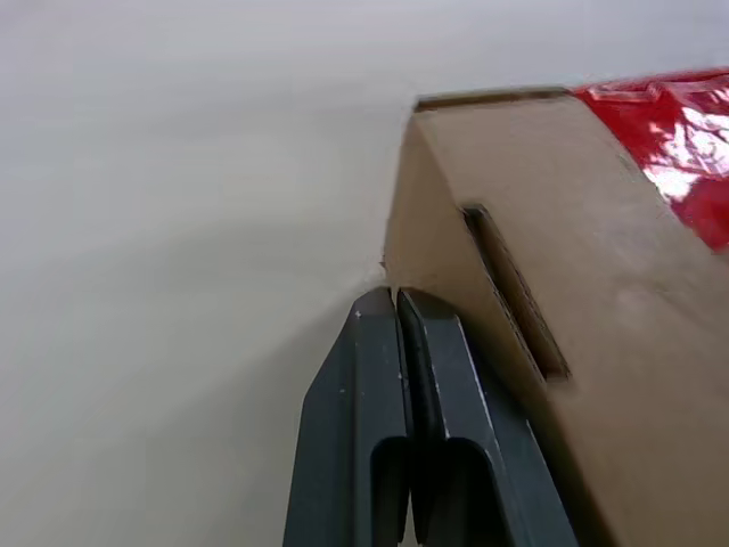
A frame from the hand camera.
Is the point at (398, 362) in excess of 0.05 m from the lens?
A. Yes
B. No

A

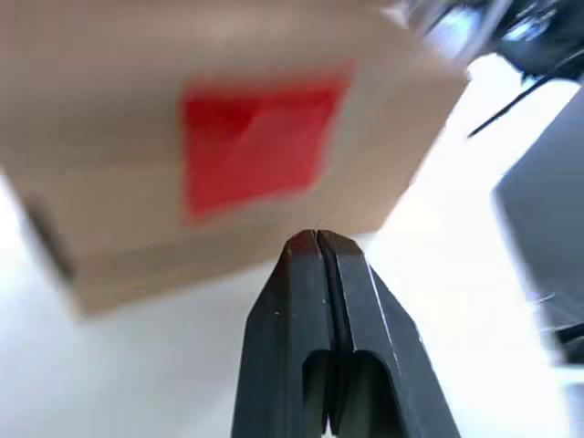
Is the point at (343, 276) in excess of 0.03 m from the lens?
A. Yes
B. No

A

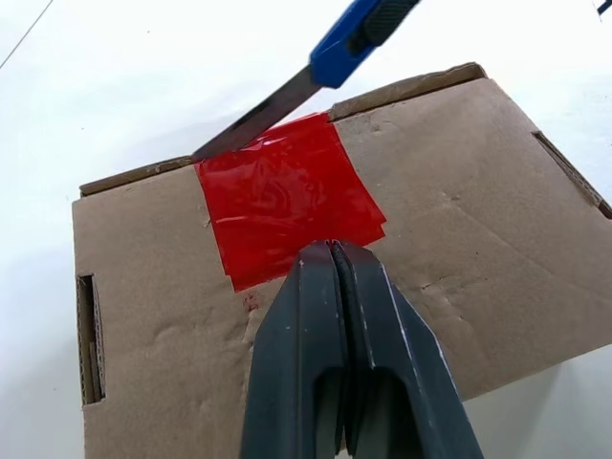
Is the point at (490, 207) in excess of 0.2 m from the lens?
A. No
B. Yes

A

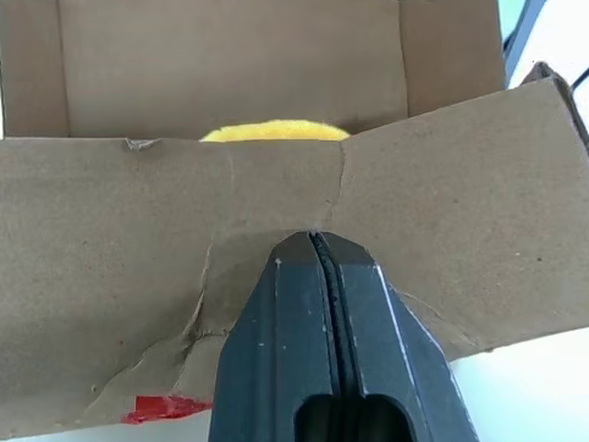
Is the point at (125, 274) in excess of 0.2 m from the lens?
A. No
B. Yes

A

